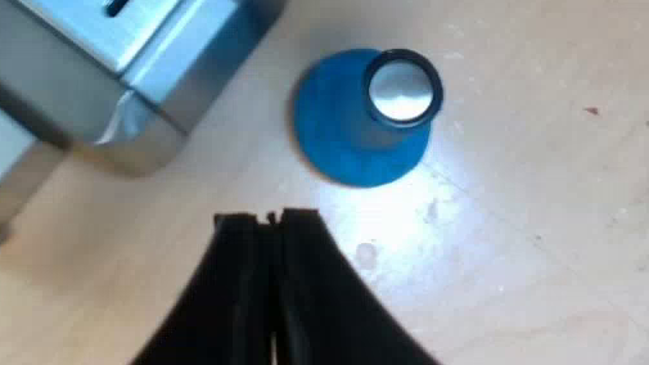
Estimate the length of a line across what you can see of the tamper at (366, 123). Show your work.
Physical size ≈ 4.9 cm
Edge pixels: (366, 49), (366, 188)
Size in the image = 188 - 49 = 139 px
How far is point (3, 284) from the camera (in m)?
0.27
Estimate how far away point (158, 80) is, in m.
0.23
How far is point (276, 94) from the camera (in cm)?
28.3
